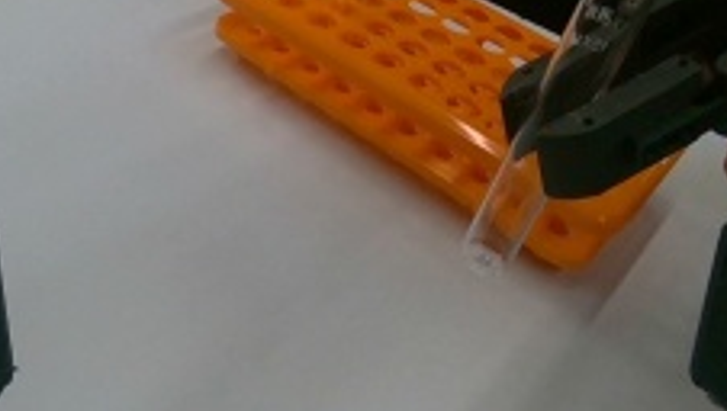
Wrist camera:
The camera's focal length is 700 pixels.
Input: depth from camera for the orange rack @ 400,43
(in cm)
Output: approximately 37 cm
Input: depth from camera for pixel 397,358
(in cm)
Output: approximately 28 cm
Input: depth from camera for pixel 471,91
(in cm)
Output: approximately 36 cm
